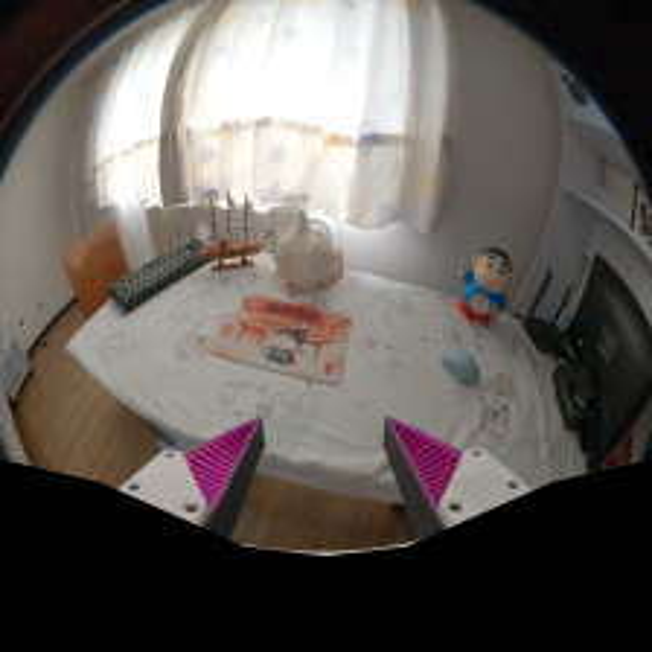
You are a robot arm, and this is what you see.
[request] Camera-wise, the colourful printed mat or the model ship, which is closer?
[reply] The colourful printed mat
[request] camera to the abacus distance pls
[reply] 567 millimeters
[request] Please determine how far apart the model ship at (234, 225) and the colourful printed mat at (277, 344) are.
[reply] 354 millimeters
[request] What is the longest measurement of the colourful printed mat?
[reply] 276 millimeters
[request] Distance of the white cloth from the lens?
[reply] 420 millimeters
